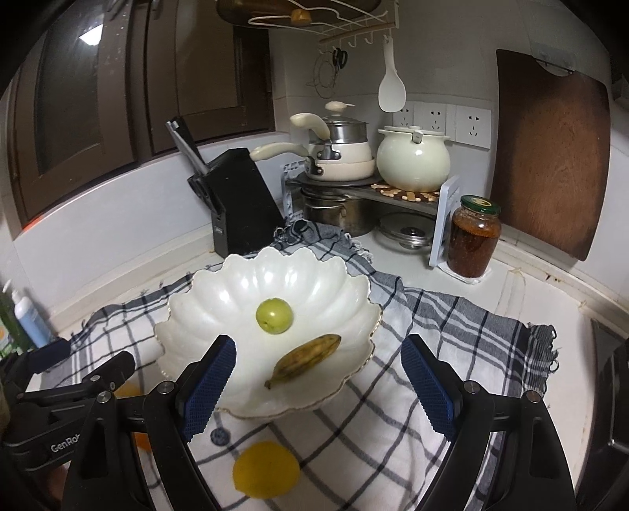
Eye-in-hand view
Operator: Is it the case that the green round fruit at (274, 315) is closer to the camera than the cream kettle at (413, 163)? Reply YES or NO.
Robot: YES.
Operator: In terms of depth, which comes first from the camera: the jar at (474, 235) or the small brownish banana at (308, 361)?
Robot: The small brownish banana is in front.
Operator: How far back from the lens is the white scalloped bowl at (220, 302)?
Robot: I'd say 14 inches.
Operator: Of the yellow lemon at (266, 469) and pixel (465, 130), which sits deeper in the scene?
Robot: Pixel (465, 130) sits farther back.
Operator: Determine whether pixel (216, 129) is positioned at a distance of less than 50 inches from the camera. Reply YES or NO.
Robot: YES.
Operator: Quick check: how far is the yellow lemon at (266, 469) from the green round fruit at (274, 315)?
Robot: 8 inches
